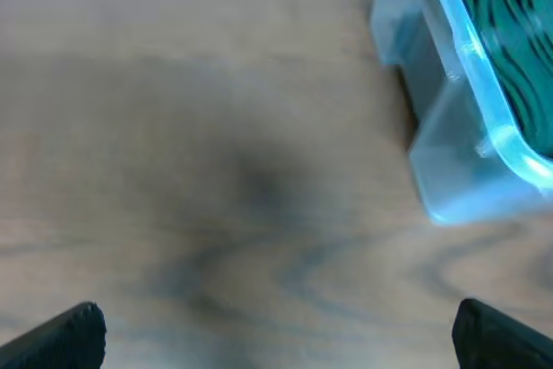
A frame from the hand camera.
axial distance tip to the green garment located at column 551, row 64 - 16.5 cm
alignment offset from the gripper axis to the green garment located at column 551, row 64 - right by 17.3 cm, then up by 4.3 cm
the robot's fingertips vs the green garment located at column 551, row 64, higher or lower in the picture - lower
